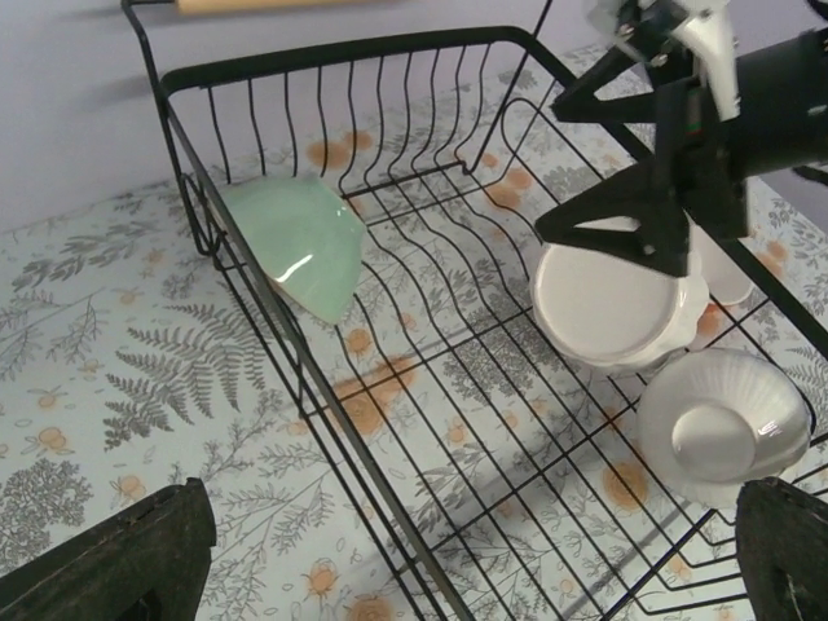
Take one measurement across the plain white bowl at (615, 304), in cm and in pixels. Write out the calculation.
Real span: about 12.4 cm
Opposite edges: (533, 305), (700, 313)
Span in the image = sqrt((700 - 533)^2 + (313 - 305)^2) = 167 px
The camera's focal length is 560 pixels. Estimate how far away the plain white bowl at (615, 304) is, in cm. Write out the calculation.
Distance = focal length * real span / span in the image = 560 * 12.4 / 167 = 41.6 cm
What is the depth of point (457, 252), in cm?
52.9
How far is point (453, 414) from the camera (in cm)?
43.6
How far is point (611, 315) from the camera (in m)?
0.42
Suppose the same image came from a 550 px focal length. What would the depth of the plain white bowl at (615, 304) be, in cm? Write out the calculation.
Distance = focal length * real span / span in the image = 550 * 12.4 / 167 = 40.8 cm
